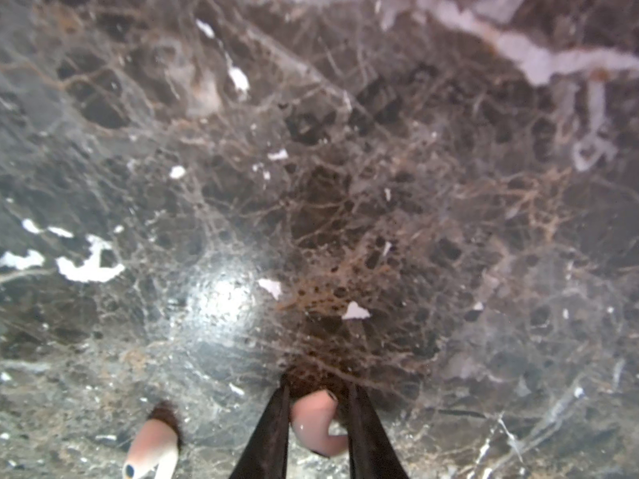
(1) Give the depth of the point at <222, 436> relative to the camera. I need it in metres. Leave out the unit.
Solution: 0.100
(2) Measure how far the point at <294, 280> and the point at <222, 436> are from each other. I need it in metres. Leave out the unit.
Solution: 0.068
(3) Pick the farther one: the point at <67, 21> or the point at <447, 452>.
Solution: point at <447, 452>
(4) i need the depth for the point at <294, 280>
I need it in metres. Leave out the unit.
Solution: 0.084
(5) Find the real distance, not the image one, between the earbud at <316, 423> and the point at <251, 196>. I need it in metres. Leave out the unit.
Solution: 0.072
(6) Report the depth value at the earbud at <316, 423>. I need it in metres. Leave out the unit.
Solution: 0.088
